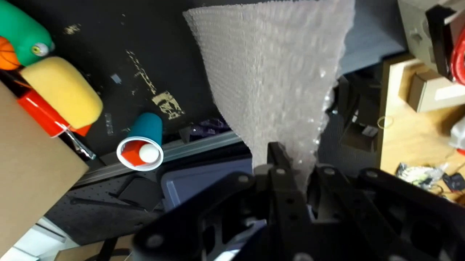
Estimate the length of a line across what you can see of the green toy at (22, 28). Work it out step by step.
Real size ≈ 5.9 cm
Endpoints: (7, 39), (34, 20)
Size in the image = √((34 − 7)² + (39 − 20)²) = 33 px
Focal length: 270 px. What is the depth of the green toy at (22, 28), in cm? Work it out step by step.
Distance from the camera = focal length × real size / size in the image = 270 × 5.9 / 33 = 48.3 cm
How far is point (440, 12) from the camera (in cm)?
45.0
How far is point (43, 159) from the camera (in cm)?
62.7
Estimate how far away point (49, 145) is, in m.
0.648
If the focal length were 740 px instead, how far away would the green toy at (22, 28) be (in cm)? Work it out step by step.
Distance from the camera = focal length × real size / size in the image = 740 × 5.9 / 33 = 132.3 cm
